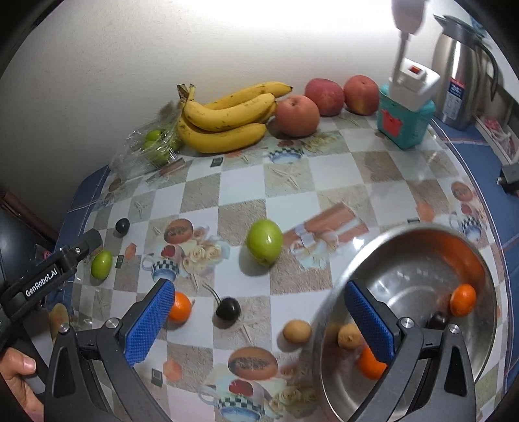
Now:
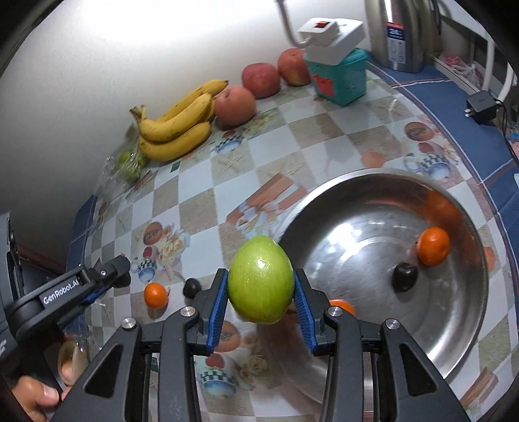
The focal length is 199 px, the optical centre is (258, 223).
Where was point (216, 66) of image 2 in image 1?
[280, 68]
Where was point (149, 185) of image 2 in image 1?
[180, 174]
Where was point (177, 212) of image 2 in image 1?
[215, 215]
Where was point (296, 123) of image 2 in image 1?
[359, 153]
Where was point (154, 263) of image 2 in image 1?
[177, 266]
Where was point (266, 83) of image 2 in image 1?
[331, 102]
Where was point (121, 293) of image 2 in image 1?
[123, 288]
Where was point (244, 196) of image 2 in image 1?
[301, 218]
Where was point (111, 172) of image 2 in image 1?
[132, 148]
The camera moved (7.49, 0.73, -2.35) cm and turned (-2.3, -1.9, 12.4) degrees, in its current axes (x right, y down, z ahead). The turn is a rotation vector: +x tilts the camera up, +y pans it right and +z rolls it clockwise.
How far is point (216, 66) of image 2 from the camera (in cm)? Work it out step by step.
In image 1: (280, 68)
Lens distortion: too large to triangulate
Depth ≈ 31.9 cm
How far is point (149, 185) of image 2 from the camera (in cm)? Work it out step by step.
In image 1: (180, 174)
Lens distortion: too large to triangulate
Depth ≈ 35.7 cm
